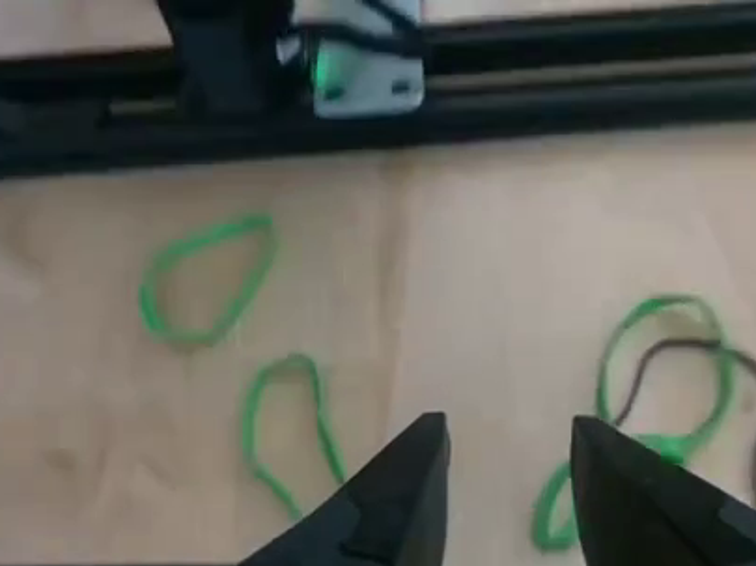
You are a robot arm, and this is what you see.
- gripper tip distance to the black frame rail at column 47, row 114 (cm): 28.5
